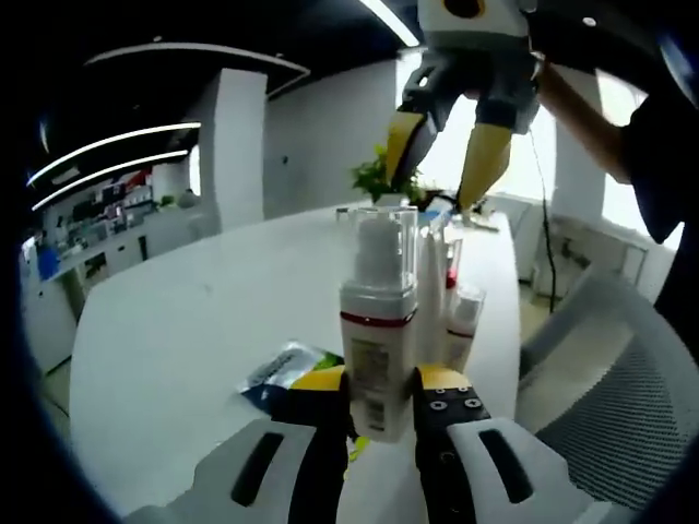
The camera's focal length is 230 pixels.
Tell me the coordinates of the plant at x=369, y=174 in the camera's frame of reference, where the axes are x right, y down, z forward, in meters.

(-0.011, -0.456, 1.050)

Assuming the axes x right, y down, z forward, what is the location of the small bottle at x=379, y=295 in meters relative to the camera?

(0.003, 0.009, 0.079)

